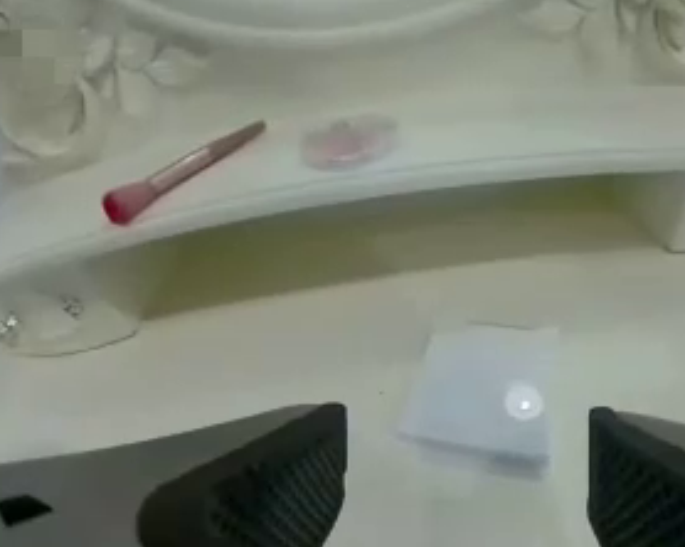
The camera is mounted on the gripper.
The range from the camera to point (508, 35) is 21.0 cm.
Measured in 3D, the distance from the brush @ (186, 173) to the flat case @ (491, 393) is 20.7 cm.
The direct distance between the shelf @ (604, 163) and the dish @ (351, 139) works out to 13.7 cm.
